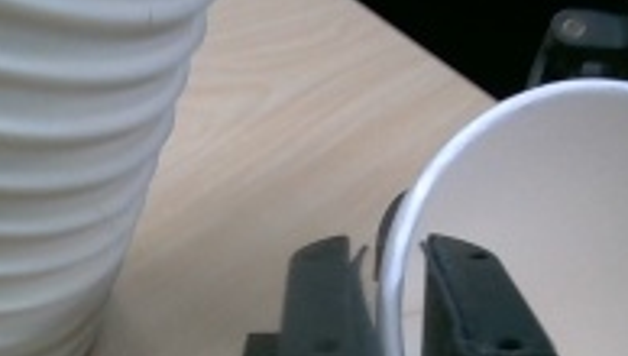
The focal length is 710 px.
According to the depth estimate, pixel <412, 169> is 0.383 metres from the camera.
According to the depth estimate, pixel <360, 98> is 0.422 metres from the camera.
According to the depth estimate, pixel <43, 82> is 0.124 metres from the camera.
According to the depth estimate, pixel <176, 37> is 0.146 metres from the camera.
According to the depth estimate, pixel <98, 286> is 0.181 metres from the camera.
